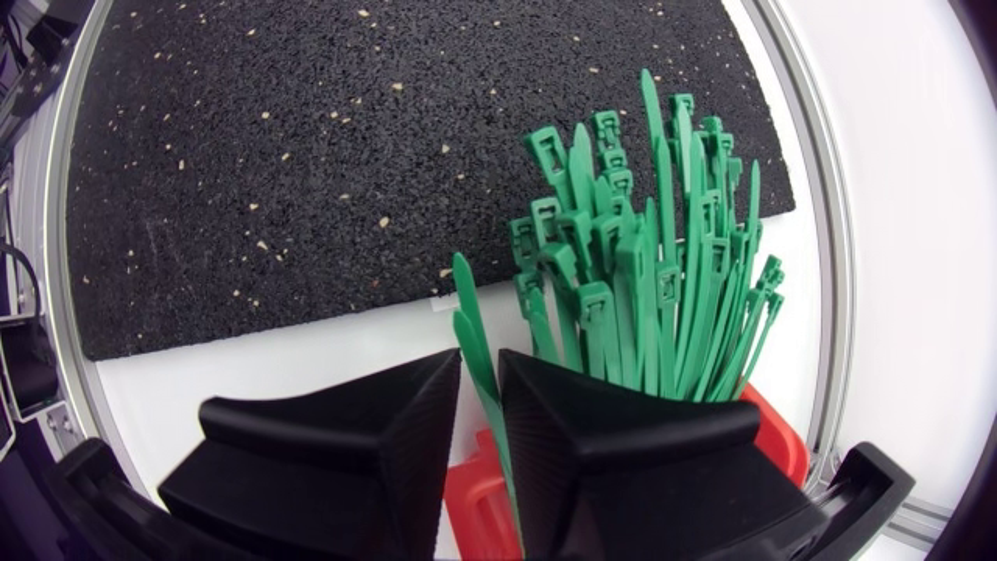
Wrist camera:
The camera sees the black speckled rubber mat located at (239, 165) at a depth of 5.8 inches.
